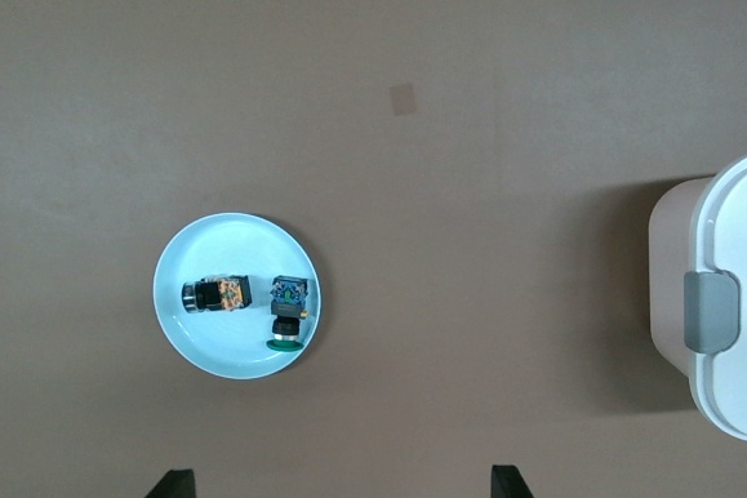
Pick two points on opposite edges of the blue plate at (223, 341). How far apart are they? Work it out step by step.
Actual span ≈ 18.4 cm
Edges: (236, 213), (236, 378)
Apparent span = 378 − 213 = 165 px
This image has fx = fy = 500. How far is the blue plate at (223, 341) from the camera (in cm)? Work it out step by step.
Depth = focal length × actual span / apparent span = 500 × 18.4 / 165 = 55.8 cm
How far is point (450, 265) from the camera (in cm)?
54.1
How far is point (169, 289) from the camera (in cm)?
55.2
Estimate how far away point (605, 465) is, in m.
0.574
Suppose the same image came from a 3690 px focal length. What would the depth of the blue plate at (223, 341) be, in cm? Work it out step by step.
Depth = focal length × actual span / apparent span = 3690 × 18.4 / 165 = 411.5 cm
